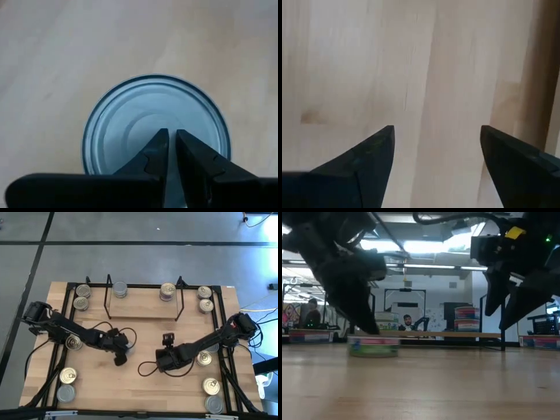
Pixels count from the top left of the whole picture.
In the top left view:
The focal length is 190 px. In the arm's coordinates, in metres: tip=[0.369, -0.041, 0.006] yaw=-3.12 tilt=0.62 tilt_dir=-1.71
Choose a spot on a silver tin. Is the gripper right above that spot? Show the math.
Silver tin: pixel (142, 118)
Spot straight below the gripper: (161, 141)
Offset right in the picture: about -0.013 m
Offset up in the picture: about 0.017 m
Picture right, in the arm's axes = (cos(yaw), sin(yaw)) = (cos(-3.12), sin(-3.12)) = (-1.000, -0.022)
Picture up, in the arm's axes = (-sin(yaw), cos(yaw)) = (0.022, -1.000)
Move = offset right * picture right + offset up * picture up = -0.013 * (-1.000, -0.022) + 0.017 * (0.022, -1.000) = (0.013, -0.017) m
Goal = tip + move = (0.369, -0.041) + (0.013, -0.017) = (0.382, -0.058) m
Length of the move = sqrt(0.013^2 + (-0.017)^2) = 0.021 m
Lined up (within 0.02 m)? 0.021 >= 0.02, so no
